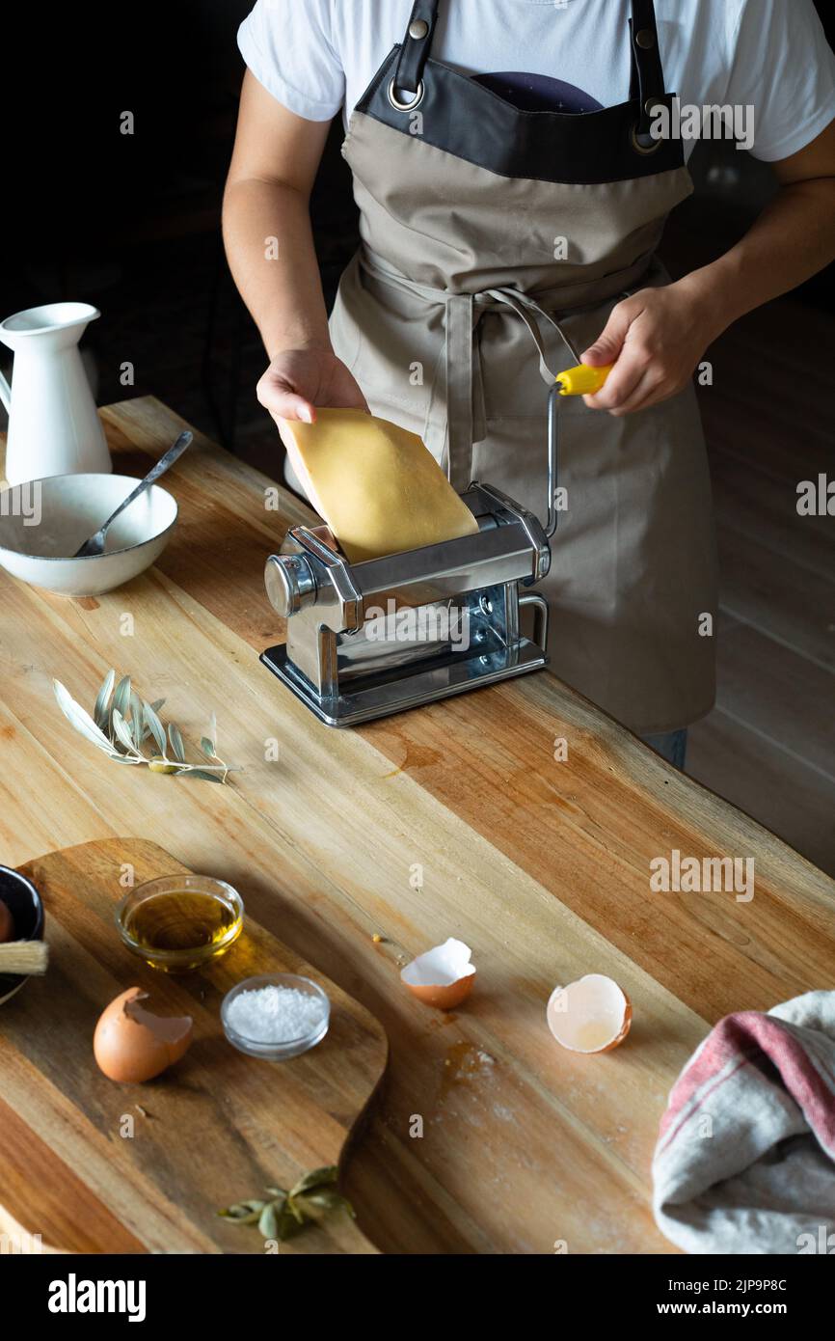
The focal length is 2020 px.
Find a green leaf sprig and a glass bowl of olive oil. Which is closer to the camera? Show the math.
Green leaf sprig: at (138, 728), depth ~ 136.7 cm
Glass bowl of olive oil: at (179, 921), depth ~ 122.4 cm
Comparison: 122.4 < 136.7
Answer: glass bowl of olive oil
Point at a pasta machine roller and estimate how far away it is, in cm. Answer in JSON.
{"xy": [415, 609], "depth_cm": 141.4}
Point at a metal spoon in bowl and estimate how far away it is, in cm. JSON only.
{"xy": [140, 488], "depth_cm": 156.6}
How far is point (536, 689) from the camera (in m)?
1.447
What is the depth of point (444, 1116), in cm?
114.2
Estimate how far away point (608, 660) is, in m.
1.688
